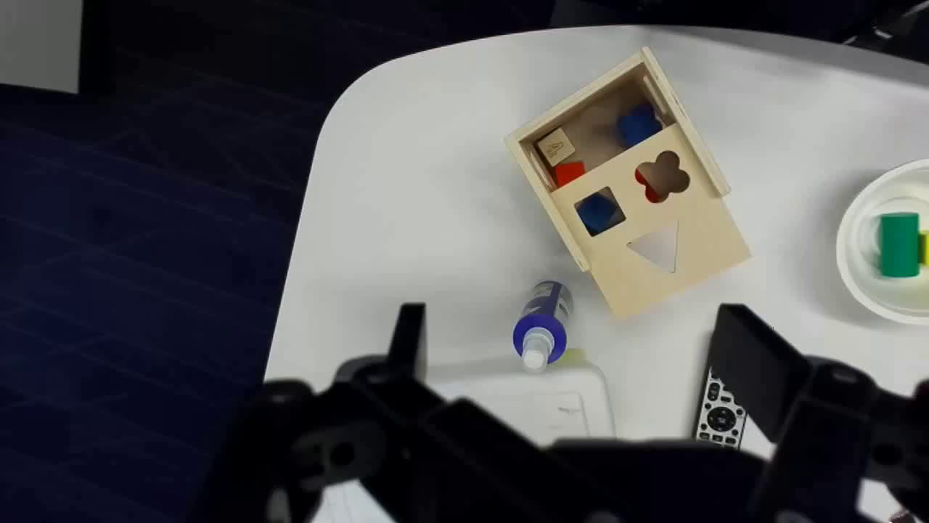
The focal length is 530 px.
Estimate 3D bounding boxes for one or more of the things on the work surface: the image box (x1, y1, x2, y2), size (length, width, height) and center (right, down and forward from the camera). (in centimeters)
blue glue bottle: [513, 280, 573, 372]; [4.8, 4.8, 17.4]; [8.5, 5.8, 55.3] cm
wooden shape sorter box: [506, 48, 750, 317]; [19.9, 14.0, 13.5]; [16.1, -7.2, 53.0] cm

